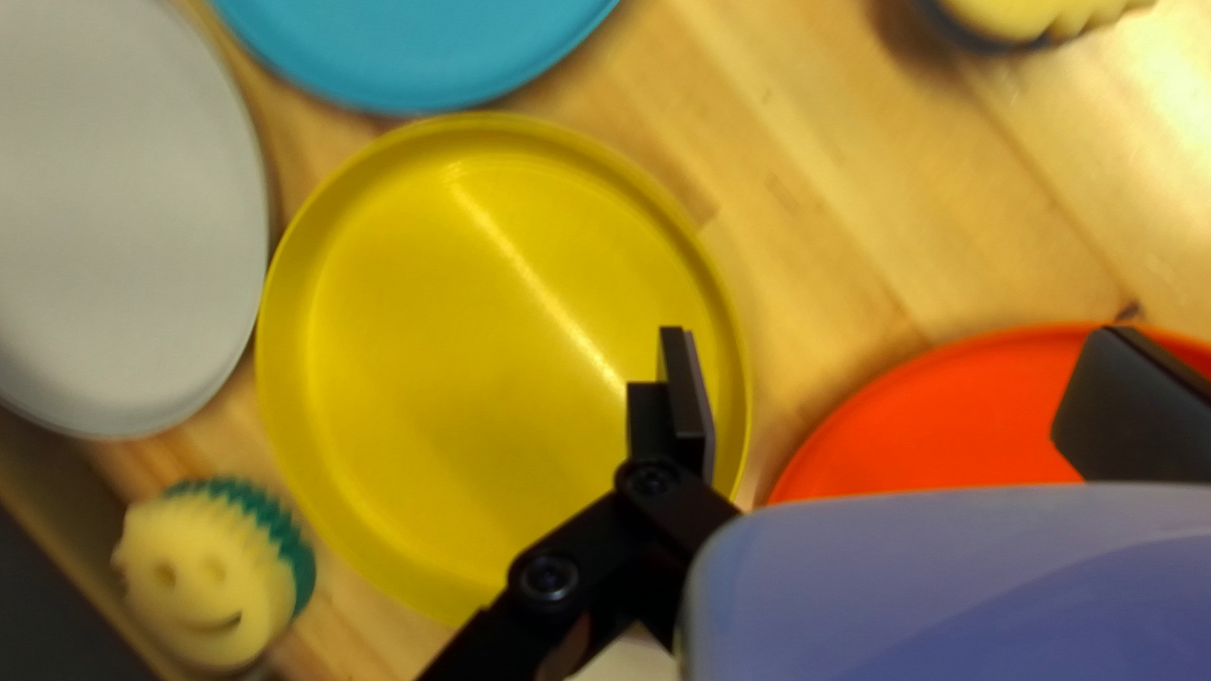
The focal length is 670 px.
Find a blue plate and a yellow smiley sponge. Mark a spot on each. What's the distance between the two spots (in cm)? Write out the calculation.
Blue plate: pixel (388, 55), depth ≈ 31.5 cm
Yellow smiley sponge: pixel (212, 554), depth ≈ 36.5 cm
Gap in the image plane ≈ 27.2 cm
Depth gap = 36.5 - 31.5 = 5.0 cm
Total distance = √(gap in the image plane² + depth gap²) = √(27.2² + 5.0²) = 27.7 cm
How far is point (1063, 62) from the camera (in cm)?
26.1
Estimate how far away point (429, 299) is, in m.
0.341
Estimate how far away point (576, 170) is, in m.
0.306
